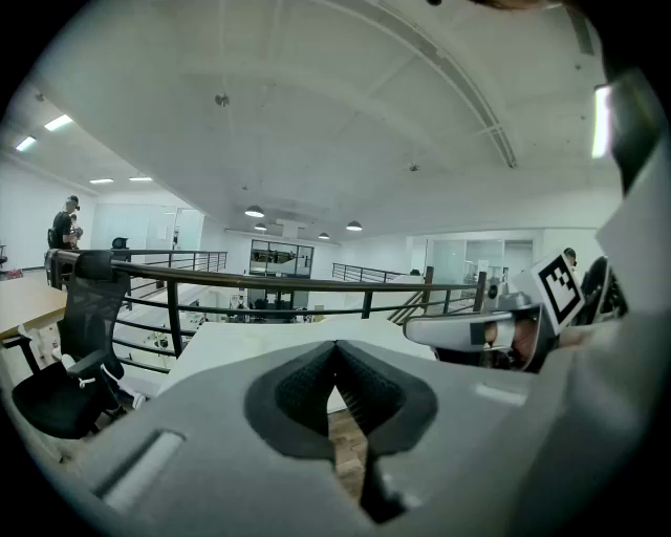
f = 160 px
For this image, is pixel (348, 147) less than 4.2 metres away from the camera? Write 1 for yes and 0 for no.
Answer: 1
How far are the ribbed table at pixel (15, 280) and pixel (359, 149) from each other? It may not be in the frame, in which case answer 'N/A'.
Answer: N/A
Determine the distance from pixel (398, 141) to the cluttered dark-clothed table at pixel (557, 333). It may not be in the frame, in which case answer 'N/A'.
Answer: N/A
Where in the image can you see any table? It may not be in the frame, in which case answer 'N/A'.
Answer: (252, 346)
